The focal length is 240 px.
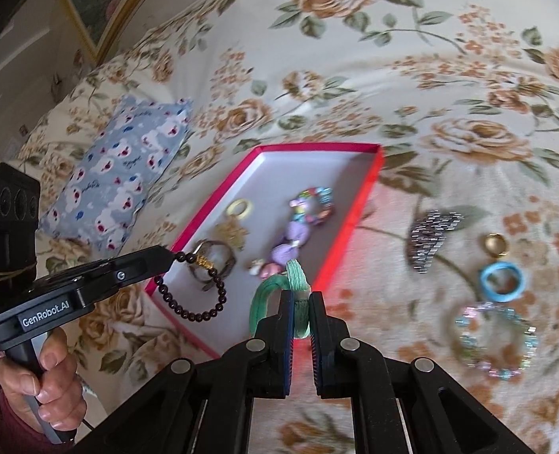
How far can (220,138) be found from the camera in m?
0.622

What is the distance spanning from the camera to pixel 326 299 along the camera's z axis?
19.8 centimetres

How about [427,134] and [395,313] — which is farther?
[427,134]

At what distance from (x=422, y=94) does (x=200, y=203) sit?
0.462 meters

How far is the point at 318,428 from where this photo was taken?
12.2 centimetres

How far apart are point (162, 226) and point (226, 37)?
0.511 meters

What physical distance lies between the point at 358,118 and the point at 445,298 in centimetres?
34.8

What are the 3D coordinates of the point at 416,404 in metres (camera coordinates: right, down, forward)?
(0.038, 0.052, 0.048)

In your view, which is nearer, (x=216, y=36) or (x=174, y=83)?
(x=216, y=36)

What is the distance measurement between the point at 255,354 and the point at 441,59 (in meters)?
0.567

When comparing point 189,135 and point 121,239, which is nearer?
point 121,239

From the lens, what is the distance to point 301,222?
267 millimetres

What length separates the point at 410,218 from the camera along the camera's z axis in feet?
0.709

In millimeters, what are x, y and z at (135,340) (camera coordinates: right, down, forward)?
(-239, 181, 317)

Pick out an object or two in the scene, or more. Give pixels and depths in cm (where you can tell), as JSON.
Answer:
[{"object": "pastel bead bracelet", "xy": [495, 343]}, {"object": "blue ring", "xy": [502, 276]}, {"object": "gold ring", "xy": [495, 245]}, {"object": "floral bedspread", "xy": [472, 101], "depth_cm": 27.2}]

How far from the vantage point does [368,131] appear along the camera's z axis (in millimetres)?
344

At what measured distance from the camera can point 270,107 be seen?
1.786 ft

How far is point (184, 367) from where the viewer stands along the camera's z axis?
0.203 feet
